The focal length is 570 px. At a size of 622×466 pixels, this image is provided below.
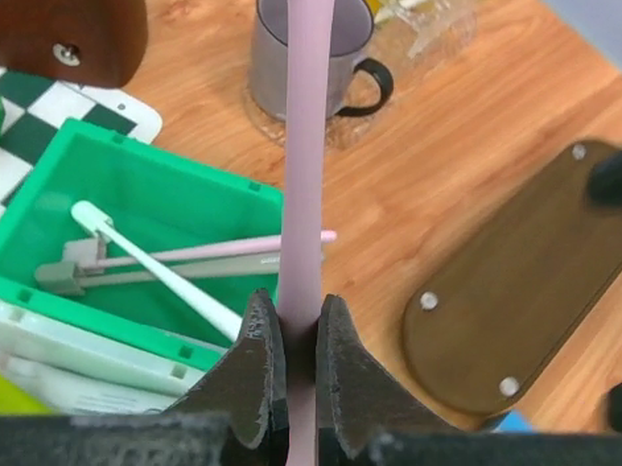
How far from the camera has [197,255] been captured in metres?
0.368

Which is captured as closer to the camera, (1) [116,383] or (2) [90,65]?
(1) [116,383]

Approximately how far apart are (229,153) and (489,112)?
25.3 cm

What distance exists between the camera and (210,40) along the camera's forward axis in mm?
508

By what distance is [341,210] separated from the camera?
45.6 cm

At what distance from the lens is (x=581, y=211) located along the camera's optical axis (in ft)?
1.554

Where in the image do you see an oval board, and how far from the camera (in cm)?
(519, 275), 43.3 cm

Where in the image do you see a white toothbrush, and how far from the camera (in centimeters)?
[143,262], 36.3 centimeters

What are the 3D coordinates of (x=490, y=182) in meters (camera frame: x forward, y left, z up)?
(0.500, -0.157, 0.044)

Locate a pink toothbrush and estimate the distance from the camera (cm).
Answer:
(305,116), 9.5 cm

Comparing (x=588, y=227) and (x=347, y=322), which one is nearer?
(x=347, y=322)

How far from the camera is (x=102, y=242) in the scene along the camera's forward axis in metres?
0.382

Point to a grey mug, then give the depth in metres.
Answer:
[271,66], 0.424 metres

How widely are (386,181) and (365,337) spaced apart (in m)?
0.138

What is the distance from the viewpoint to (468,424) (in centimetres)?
38.7

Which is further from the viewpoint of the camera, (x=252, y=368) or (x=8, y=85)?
(x=8, y=85)

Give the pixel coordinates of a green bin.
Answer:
(93,297)

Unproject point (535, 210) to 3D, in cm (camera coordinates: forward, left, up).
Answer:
(46.5, -18.3, 1.8)

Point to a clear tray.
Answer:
(433, 11)

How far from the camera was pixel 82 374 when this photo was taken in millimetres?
328

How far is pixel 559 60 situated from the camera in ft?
1.955

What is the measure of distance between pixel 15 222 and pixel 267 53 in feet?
0.688

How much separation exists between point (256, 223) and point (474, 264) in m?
0.169
